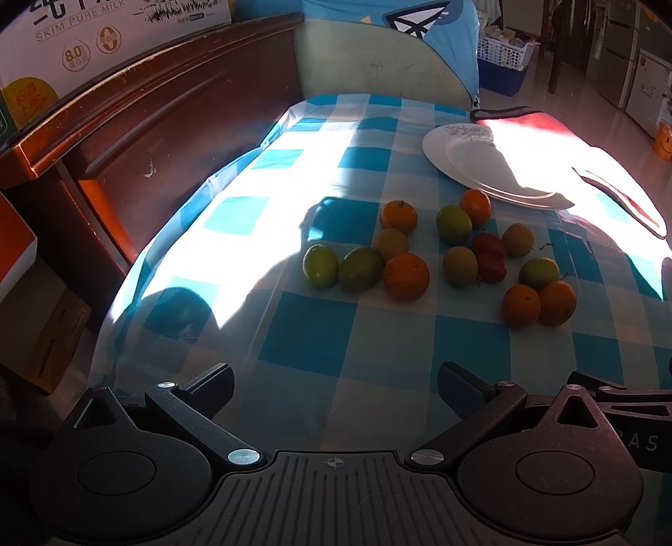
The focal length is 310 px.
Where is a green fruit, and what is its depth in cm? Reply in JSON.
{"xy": [321, 267], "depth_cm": 21.7}
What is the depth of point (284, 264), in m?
0.25
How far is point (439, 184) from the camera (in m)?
0.30
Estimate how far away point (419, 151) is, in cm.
34.5
